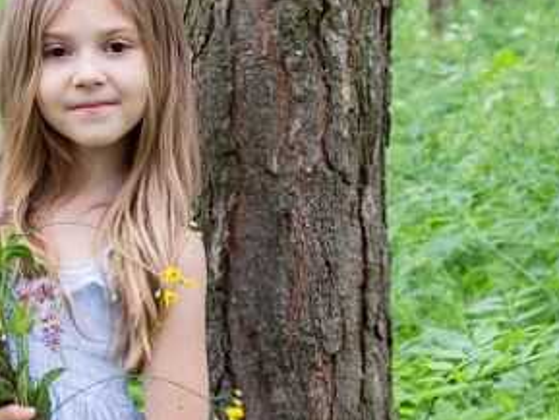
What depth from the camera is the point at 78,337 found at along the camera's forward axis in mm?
2263

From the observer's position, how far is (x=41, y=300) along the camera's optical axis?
6.76 ft

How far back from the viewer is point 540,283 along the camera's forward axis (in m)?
5.63

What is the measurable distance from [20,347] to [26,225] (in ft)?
0.87

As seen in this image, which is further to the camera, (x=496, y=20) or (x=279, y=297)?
(x=496, y=20)

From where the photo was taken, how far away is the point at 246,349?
285 cm

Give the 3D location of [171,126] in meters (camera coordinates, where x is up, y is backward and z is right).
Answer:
(0.13, -2.34, -0.17)

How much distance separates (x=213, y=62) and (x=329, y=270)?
1.51ft

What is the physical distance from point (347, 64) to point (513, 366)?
1833 millimetres

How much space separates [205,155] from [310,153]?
0.67 ft

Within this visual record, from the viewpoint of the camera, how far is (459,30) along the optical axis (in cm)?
1473

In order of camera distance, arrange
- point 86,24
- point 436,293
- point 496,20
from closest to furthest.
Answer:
1. point 86,24
2. point 436,293
3. point 496,20

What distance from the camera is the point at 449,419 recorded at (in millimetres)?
3874

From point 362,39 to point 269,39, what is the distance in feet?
0.60

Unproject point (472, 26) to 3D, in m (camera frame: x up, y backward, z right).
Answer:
(1.95, -15.60, 2.04)

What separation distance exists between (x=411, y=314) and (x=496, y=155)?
226 cm

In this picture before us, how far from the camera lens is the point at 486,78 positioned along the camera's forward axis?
10.6 meters

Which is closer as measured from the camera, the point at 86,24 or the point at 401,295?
the point at 86,24

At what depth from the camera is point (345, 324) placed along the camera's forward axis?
2.87 meters

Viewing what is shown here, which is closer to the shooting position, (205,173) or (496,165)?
(205,173)

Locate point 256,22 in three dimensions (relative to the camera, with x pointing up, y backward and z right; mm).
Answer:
(359, -2774, -44)

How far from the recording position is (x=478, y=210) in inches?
263

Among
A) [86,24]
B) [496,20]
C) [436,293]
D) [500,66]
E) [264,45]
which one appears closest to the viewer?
[86,24]
